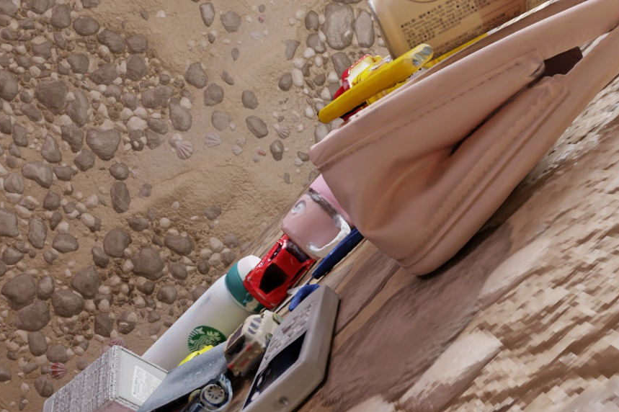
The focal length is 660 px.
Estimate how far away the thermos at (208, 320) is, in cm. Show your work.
Opposite edges: (151, 363), (260, 258)
Actual size across the line of sight ≈ 18.4 cm
Size in the image = √((260 − 151)² + (363 − 258)²) = 151 px
Depth = focal length × actual size / size in the image = 660 × 18.4 / 151 = 80.4 cm
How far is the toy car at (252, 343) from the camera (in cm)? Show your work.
Opposite edges: (267, 310), (234, 376)
Actual size across the line of sight ≈ 6.1 cm
Size in the image = √((267 − 234)² + (376 − 310)²) = 74 px
Depth = focal length × actual size / size in the image = 660 × 6.1 / 74 = 54.4 cm
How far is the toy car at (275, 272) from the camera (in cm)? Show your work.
Opposite edges: (299, 248), (254, 298)
Actual size across the line of sight ≈ 7.5 cm
Size in the image = √((299 − 254)² + (298 − 248)²) = 67 px
Depth = focal length × actual size / size in the image = 660 × 7.5 / 67 = 73.9 cm
